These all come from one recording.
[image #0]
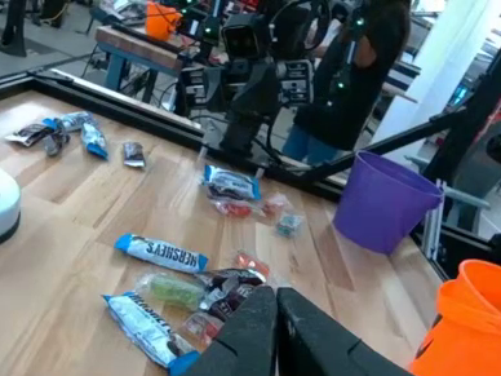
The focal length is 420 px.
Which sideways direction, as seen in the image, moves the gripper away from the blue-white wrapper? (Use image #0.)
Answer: right
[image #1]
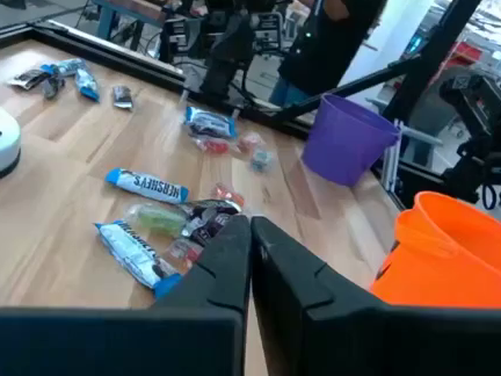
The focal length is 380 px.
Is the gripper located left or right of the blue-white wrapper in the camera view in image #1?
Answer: right
